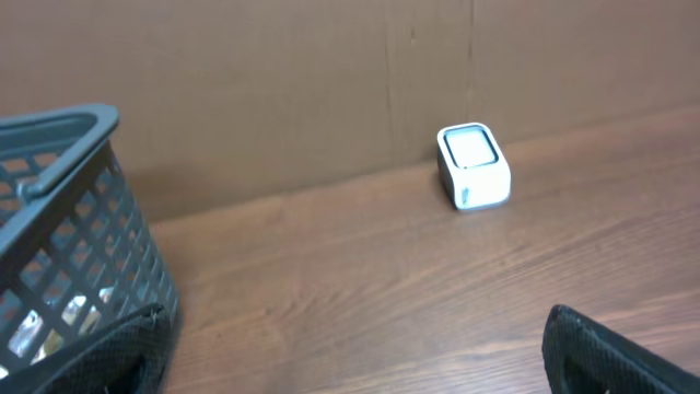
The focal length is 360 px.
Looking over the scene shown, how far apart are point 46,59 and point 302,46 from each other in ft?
1.20

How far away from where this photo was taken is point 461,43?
58.1 cm

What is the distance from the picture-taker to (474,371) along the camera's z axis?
38.0 cm

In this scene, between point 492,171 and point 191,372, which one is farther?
point 492,171

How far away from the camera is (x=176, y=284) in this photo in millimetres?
540

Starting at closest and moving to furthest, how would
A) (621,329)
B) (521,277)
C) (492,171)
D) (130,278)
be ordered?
(130,278) → (621,329) → (521,277) → (492,171)

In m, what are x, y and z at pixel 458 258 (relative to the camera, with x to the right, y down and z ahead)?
(0.151, 0.085, 0.500)

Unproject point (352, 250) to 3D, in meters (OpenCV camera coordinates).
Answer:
(0.002, 0.078, 0.542)

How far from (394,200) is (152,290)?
38.5cm

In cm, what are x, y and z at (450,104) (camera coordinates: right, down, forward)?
(17.8, -17.0, 64.3)

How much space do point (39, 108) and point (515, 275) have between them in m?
0.74

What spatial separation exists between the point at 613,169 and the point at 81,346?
73.2 centimetres

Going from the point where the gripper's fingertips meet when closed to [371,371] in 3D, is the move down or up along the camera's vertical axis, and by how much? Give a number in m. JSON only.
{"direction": "down", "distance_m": 0.160}

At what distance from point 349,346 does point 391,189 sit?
0.30 metres

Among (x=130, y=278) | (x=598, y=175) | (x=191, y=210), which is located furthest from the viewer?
(x=191, y=210)

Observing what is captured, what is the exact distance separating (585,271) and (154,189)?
70.2cm

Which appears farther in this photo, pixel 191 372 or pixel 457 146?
pixel 457 146

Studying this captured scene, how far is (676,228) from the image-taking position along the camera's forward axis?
0.48 m

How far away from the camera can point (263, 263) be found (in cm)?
54.7

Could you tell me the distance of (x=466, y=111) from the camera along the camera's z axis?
655mm

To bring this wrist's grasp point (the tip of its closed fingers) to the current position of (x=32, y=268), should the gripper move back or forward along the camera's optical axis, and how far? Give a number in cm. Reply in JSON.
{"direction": "forward", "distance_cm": 14.8}

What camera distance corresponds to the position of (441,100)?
2.086 feet

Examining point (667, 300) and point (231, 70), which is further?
point (231, 70)

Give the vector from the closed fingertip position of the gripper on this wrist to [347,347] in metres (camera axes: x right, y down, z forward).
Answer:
(-0.004, 0.144, 0.327)

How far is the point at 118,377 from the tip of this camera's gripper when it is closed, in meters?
0.05

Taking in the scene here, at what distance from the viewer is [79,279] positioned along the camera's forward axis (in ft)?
0.93

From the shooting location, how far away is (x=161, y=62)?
0.53 meters
